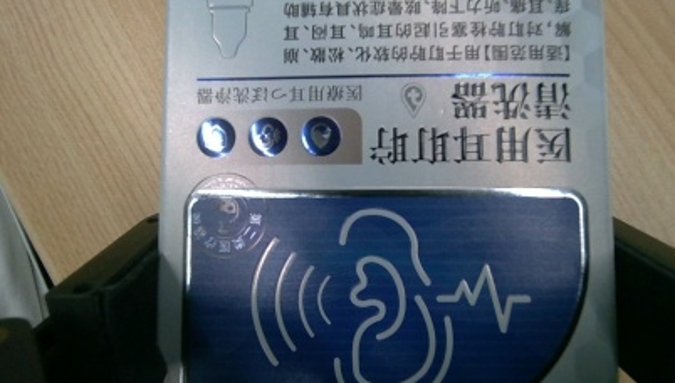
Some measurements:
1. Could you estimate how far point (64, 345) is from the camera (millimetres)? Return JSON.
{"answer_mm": 55}
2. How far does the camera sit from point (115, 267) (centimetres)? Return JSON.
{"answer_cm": 6.2}
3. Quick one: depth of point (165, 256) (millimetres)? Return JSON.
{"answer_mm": 70}
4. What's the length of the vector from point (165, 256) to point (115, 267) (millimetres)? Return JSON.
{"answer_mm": 9}
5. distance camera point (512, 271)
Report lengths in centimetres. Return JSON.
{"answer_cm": 6.8}
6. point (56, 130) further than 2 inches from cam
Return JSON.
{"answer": true}
